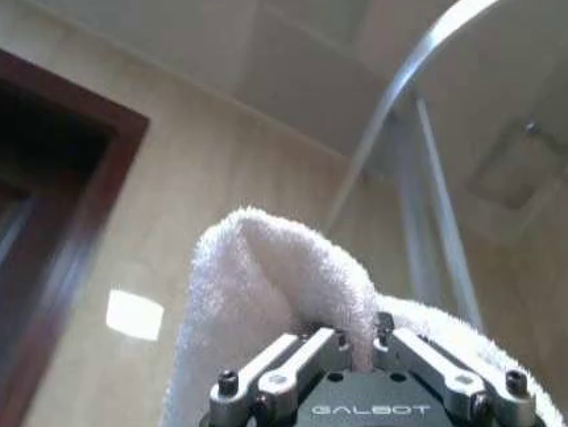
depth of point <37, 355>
87.1 centimeters.
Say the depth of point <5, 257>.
It's roughly 107.3 centimeters from the lens.
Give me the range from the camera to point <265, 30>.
Maybe 133.0 centimeters.
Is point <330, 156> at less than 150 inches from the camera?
yes
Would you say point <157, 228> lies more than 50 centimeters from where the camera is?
yes
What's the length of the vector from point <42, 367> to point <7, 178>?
They're about 50.7 centimeters apart.
